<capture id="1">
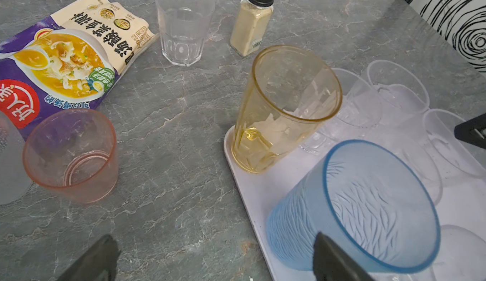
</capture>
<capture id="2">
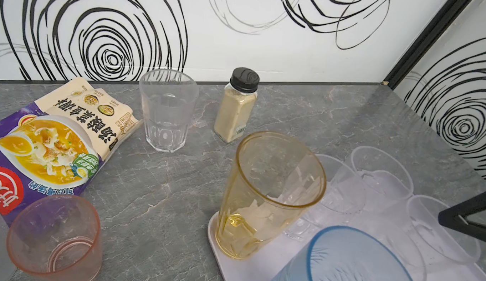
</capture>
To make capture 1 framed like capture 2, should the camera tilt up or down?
up
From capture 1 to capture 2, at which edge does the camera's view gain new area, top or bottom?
top
